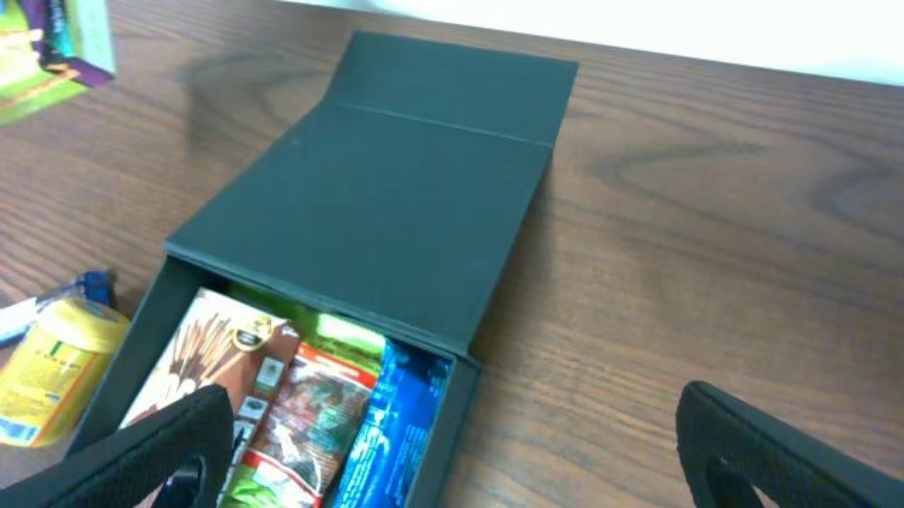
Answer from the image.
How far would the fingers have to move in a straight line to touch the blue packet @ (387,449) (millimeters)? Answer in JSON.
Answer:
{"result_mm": 183}
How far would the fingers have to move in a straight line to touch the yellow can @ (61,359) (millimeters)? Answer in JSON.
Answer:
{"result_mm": 337}
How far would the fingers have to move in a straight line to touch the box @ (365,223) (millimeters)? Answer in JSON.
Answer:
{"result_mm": 207}
